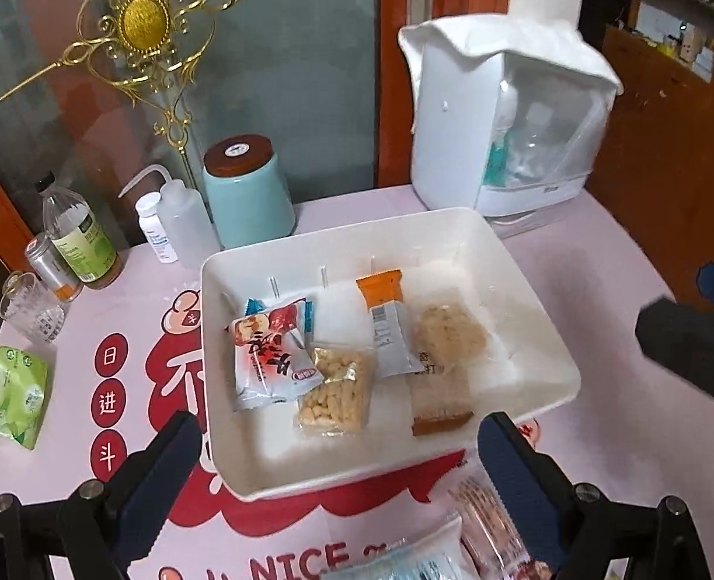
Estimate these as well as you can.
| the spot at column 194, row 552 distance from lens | 24.3 cm |
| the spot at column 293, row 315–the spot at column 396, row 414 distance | 14.0 cm |
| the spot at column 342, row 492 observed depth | 29.1 cm |
